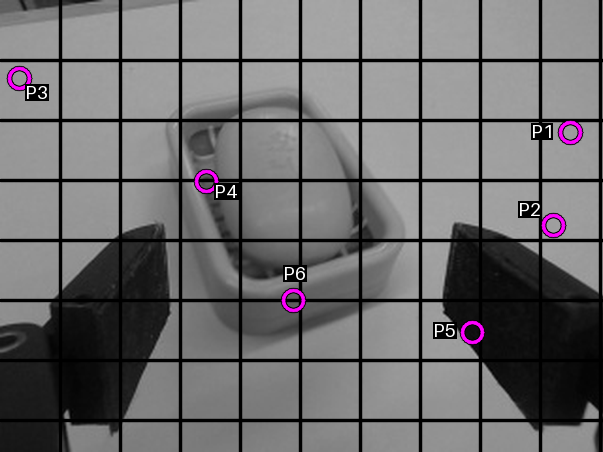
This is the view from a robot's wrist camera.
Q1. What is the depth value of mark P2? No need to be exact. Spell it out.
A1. two hundred thirty-three millimetres

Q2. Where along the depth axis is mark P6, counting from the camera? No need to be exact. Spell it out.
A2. one hundred sixty-one millimetres

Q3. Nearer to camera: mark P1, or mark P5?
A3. mark P5

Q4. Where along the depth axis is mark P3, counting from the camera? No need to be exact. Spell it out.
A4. two hundred sixty-one millimetres

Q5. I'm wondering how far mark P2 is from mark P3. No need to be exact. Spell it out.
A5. three hundred forty-five millimetres

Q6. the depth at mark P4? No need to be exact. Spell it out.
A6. one hundred ninety-nine millimetres

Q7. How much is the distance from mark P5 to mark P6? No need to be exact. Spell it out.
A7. seventy-nine millimetres

